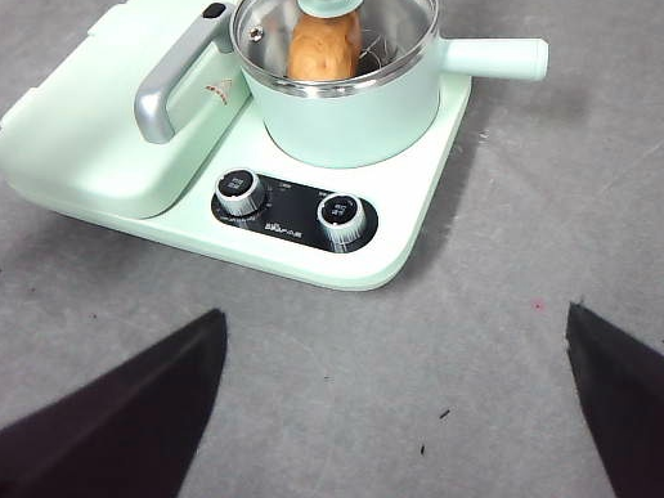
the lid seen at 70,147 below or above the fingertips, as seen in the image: above
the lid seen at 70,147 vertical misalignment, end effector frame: down by 64 mm
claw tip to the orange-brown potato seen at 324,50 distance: 333 mm
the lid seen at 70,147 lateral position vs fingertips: left by 255 mm
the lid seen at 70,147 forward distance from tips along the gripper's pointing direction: 333 mm
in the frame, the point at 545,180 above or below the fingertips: above
